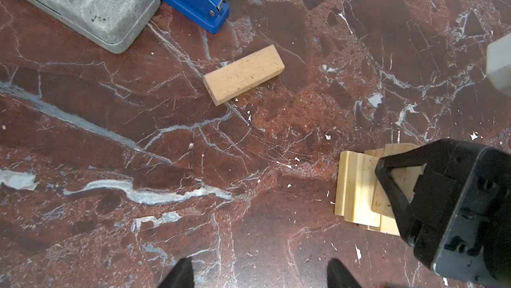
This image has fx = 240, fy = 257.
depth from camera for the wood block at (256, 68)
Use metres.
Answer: Approx. 0.222 metres.
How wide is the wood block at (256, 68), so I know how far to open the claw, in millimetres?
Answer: Approx. 27 millimetres.
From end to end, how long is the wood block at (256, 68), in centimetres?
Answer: Approx. 7.7 centimetres.
